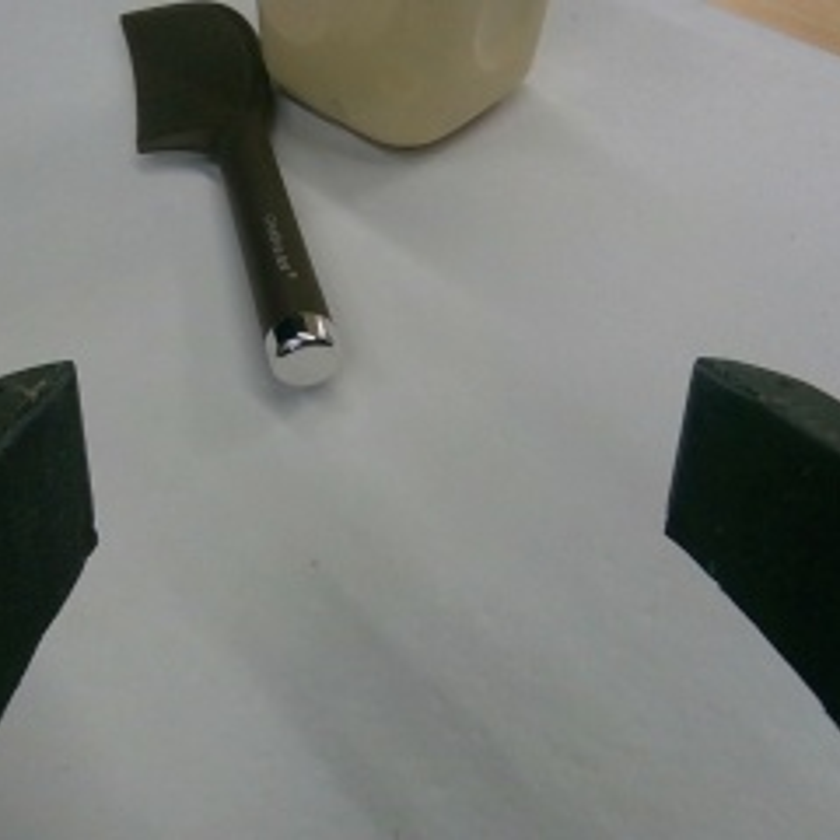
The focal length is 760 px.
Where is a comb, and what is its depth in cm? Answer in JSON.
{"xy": [243, 166], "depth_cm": 23.9}
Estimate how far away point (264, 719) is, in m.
0.156
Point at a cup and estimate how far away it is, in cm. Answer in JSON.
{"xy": [400, 57], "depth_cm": 23.3}
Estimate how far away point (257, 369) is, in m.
0.210
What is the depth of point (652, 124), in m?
0.279
